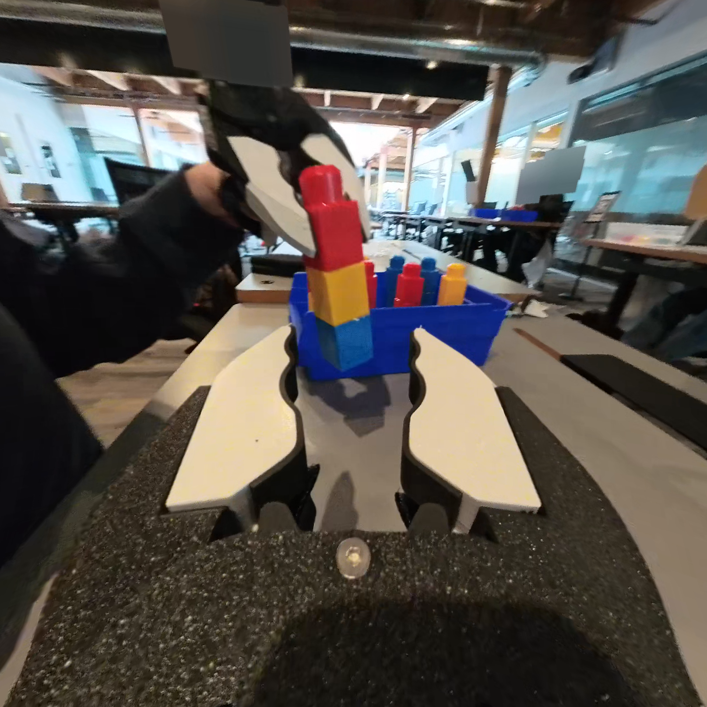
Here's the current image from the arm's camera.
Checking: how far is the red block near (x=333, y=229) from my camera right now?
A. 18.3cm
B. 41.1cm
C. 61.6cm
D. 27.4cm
A. 18.3cm
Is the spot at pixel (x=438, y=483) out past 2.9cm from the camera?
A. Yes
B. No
A. Yes
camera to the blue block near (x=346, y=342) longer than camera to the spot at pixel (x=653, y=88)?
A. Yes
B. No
B. No
